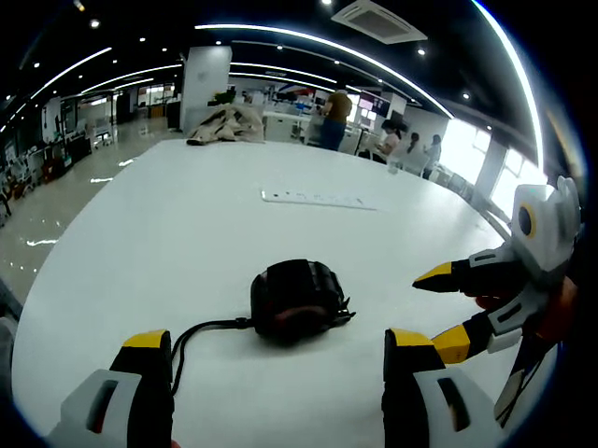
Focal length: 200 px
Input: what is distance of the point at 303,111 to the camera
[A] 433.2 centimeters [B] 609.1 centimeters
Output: A
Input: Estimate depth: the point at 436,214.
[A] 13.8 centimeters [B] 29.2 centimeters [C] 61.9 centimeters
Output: C
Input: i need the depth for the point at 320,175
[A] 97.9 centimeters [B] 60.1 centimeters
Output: B
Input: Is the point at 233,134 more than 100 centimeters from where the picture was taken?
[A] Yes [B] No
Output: B
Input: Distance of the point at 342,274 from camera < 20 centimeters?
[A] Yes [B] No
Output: B
